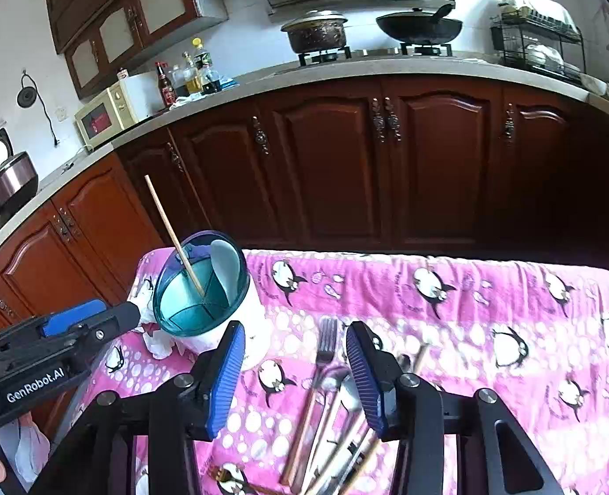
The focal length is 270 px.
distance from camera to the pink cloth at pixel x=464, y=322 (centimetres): 27.7
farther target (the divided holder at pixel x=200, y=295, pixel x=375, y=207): pixel x=375, y=207
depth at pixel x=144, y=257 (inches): 19.9
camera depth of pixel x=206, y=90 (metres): 0.981
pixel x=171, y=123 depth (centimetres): 90.3
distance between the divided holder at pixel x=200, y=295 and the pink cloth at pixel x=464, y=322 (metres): 0.327
